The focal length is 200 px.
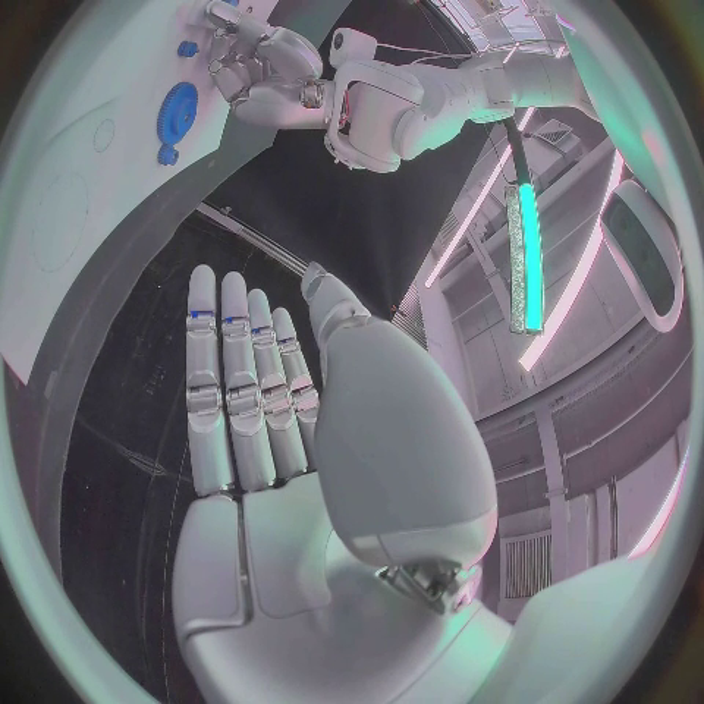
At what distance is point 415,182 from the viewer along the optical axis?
0.993 metres

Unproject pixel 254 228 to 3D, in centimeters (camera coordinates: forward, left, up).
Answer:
(88.8, 47.6, 51.7)

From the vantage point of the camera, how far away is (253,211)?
2.756ft

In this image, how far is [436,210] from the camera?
1142mm

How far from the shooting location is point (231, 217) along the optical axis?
0.820 m

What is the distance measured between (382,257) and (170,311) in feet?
3.908

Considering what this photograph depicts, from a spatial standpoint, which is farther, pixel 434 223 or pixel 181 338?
pixel 434 223

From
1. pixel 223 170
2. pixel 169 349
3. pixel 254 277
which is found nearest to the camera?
pixel 223 170

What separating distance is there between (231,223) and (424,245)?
124.3 cm

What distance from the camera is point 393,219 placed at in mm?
1102

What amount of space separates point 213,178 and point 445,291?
3.526 meters

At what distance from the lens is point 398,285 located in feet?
4.617

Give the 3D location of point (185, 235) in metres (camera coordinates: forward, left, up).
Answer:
(0.705, 0.778, 0.453)

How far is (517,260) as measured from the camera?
1.306ft

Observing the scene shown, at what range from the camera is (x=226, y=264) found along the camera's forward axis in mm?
819

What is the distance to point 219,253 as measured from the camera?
80.6cm

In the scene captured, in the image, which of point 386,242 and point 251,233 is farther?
point 386,242

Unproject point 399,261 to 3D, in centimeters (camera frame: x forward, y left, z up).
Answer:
(129.7, -37.5, 50.5)

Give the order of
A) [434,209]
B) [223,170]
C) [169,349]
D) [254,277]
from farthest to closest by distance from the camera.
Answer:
[434,209] → [254,277] → [169,349] → [223,170]

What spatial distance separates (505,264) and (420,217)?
2.129 metres

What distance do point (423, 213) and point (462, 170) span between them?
422 millimetres

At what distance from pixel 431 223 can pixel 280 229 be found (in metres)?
0.998

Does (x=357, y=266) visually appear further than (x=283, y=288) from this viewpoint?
Yes
